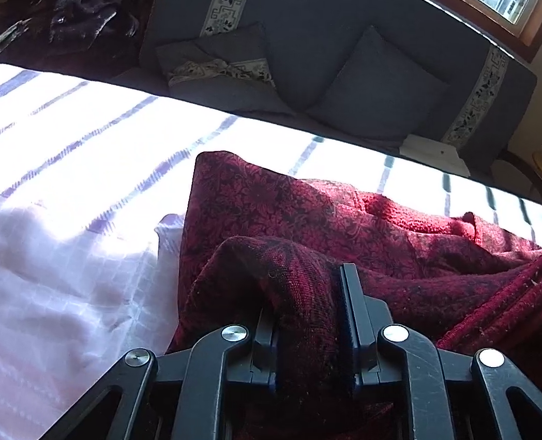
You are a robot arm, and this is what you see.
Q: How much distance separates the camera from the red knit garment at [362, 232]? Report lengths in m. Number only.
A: 0.237
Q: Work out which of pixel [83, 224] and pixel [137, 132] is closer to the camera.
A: pixel [83, 224]
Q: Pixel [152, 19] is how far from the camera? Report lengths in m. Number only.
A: 0.905
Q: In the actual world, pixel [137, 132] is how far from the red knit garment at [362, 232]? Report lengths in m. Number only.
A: 0.234
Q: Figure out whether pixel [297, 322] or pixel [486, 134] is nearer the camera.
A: pixel [297, 322]
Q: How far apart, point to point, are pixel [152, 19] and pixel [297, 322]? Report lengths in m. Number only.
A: 1.171
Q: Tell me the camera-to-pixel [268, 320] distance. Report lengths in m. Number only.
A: 0.097
